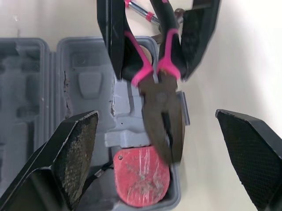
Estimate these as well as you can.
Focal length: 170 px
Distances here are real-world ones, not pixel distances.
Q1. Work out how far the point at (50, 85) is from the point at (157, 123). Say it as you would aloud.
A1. one hundred thirty-four millimetres

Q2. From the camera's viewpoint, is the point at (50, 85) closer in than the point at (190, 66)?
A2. nope

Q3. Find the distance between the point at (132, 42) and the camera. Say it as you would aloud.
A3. one hundred twenty-three millimetres

